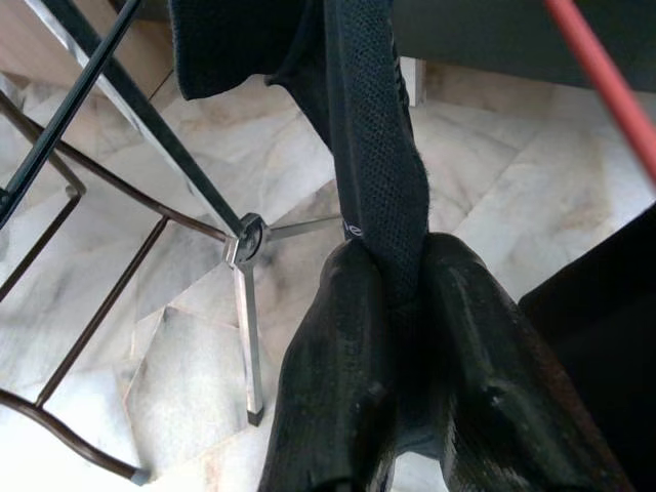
As seen in the photo, which lies farther from the camera: point <570, 113> or point <22, 129>? Answer: point <570, 113>
Report the depth value at point <30, 311>. (in inches) A rough figure will do. Answer: 38
How far into the scene is point <601, 229>, counting from the camera (inches)? A rough figure will do. Answer: 31
Judge whether point <177, 240> lies more than 15 inches away from the camera. Answer: yes
Guess how far point <205, 321> is from the lens. (in inches) A rough figure will do. Answer: 34
What's the camera's distance to point <556, 128> (inches)? A rough figure will do. Answer: 35
